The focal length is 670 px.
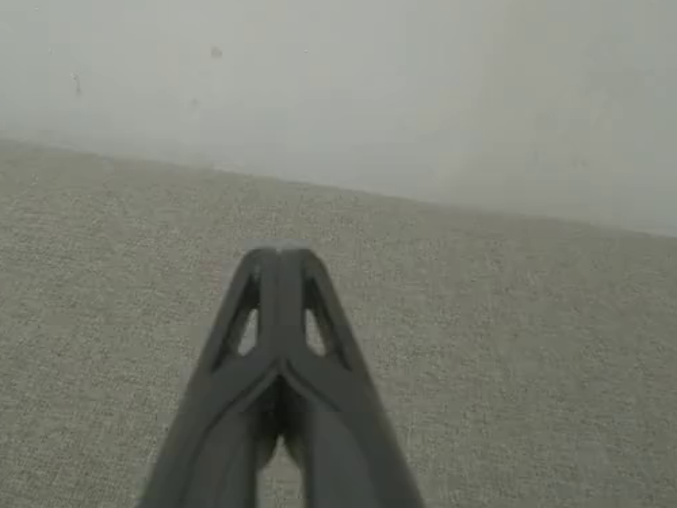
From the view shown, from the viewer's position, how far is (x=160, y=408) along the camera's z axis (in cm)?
28.7

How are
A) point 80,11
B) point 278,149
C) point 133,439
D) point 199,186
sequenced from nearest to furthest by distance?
point 133,439 → point 199,186 → point 80,11 → point 278,149

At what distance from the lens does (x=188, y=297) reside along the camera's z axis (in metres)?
0.34

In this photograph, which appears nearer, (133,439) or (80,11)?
(133,439)

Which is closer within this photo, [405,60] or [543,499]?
[543,499]

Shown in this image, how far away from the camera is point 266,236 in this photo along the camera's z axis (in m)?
0.40

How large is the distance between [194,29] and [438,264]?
0.919ft

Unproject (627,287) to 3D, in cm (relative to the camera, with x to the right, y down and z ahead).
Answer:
(17.2, 1.9, 41.9)

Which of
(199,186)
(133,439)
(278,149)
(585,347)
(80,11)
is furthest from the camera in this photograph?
(278,149)

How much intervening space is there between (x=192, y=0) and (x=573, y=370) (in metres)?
0.38

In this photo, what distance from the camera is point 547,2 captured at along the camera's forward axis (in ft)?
1.59

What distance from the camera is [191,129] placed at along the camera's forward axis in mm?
580

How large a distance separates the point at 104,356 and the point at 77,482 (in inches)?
2.42

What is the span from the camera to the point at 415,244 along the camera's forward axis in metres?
0.42

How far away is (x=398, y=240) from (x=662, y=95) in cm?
26.1

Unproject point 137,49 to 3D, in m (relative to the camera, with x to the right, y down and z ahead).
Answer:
(-0.168, -0.170, 0.533)

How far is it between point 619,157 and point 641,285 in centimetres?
17.2

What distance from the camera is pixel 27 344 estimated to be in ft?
0.99

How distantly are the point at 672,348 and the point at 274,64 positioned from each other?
13.60 inches

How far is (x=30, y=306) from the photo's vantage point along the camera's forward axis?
320mm

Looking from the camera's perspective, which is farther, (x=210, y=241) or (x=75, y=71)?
(x=75, y=71)

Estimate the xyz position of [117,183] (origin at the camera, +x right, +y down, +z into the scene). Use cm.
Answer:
(-14.5, -4.6, 42.4)

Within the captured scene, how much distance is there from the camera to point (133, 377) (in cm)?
29.7
